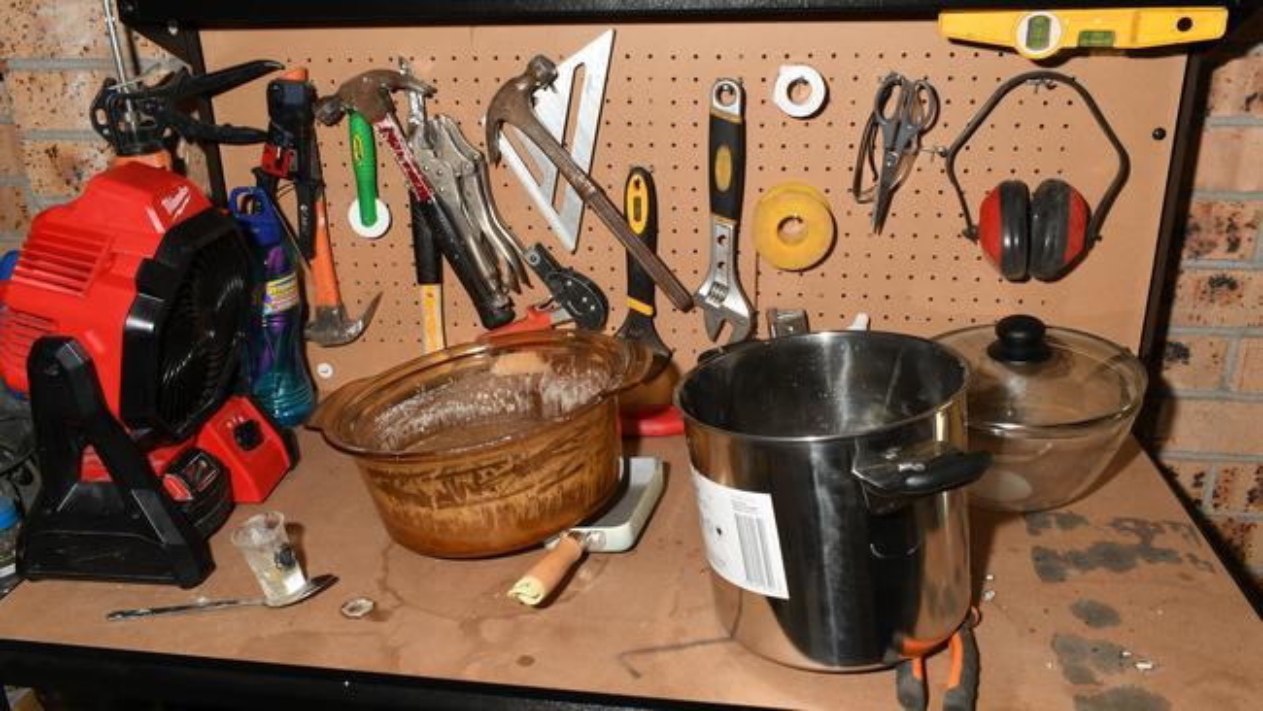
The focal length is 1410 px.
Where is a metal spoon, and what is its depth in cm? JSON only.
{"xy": [234, 603], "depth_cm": 110.9}
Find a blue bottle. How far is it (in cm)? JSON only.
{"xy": [274, 315], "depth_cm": 133.7}
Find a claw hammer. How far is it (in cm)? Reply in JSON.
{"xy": [428, 203], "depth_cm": 131.7}
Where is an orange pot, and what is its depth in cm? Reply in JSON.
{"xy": [490, 440], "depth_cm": 107.6}
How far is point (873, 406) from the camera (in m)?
1.12
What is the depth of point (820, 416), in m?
1.14
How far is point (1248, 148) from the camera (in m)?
1.32
